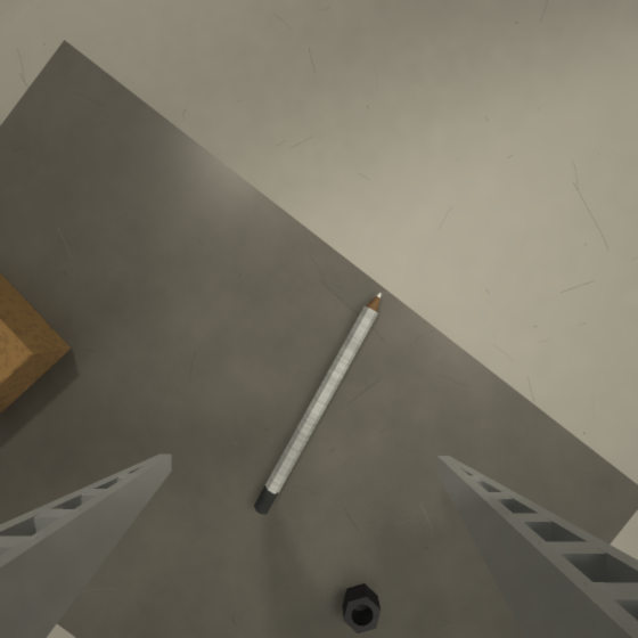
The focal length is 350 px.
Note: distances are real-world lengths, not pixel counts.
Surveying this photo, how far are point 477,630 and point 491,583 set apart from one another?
3.0 centimetres

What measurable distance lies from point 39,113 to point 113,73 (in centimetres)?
4.8

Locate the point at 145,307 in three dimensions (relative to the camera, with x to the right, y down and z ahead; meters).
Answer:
(-0.102, -0.007, 0.203)

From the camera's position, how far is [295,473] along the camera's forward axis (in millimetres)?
206

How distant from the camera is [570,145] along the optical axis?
0.203 m

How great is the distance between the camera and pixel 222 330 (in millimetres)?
204

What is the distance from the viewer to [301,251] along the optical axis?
0.665ft

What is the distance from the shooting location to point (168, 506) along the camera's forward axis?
20.6cm

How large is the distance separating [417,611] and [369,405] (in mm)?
128

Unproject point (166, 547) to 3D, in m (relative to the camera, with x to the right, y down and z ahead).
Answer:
(-0.091, 0.136, 0.207)

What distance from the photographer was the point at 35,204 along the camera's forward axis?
0.201 m

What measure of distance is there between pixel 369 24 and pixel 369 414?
0.745 feet

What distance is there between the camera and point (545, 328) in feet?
0.676

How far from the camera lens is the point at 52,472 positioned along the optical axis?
20.5cm
